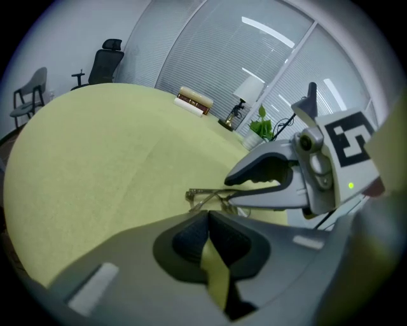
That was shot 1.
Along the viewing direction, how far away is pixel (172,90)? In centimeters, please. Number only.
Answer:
87.8
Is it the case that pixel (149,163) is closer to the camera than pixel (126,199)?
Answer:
No.
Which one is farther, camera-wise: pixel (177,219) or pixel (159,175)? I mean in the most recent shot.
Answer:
pixel (159,175)
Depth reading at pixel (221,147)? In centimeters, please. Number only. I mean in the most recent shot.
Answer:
32.5
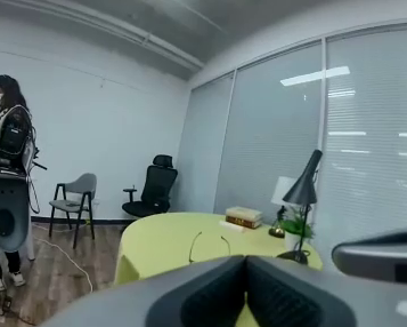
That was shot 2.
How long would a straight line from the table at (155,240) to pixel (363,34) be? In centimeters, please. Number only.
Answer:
202.3
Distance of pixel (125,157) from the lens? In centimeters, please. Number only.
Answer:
266.0
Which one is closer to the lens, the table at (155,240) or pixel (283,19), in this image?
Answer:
table at (155,240)
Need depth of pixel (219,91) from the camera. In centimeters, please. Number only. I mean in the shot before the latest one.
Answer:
76.4
